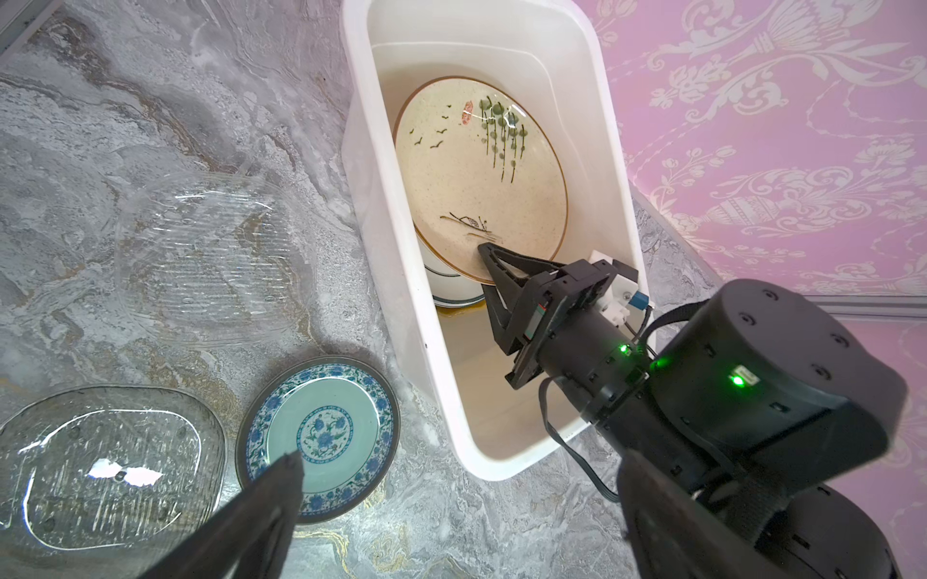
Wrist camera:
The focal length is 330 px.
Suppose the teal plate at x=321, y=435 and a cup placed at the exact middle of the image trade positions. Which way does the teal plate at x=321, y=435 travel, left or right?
right
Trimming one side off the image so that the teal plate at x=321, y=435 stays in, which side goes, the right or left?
right
